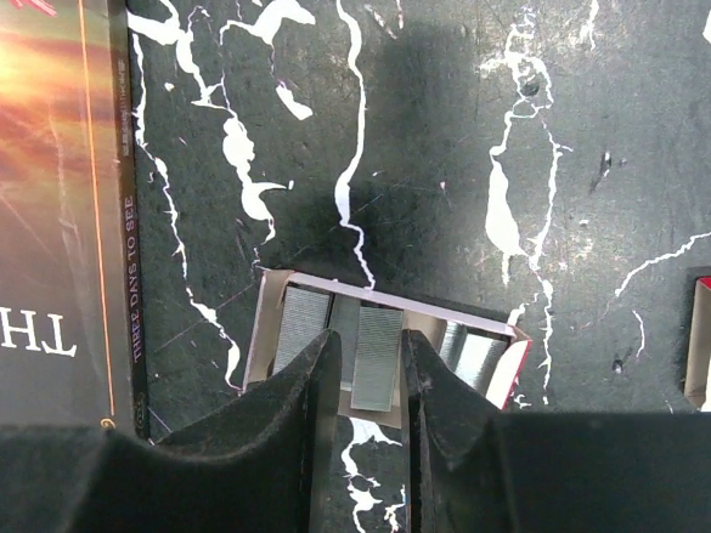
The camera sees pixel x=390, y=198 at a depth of 147mm.
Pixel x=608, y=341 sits 153mm from the camera.
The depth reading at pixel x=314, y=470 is 116mm.
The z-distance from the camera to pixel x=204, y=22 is 138mm.
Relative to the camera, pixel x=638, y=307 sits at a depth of 149mm.
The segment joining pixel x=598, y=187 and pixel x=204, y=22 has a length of 112mm.
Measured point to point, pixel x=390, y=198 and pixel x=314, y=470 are 74mm apart.
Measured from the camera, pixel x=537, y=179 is 141mm away.
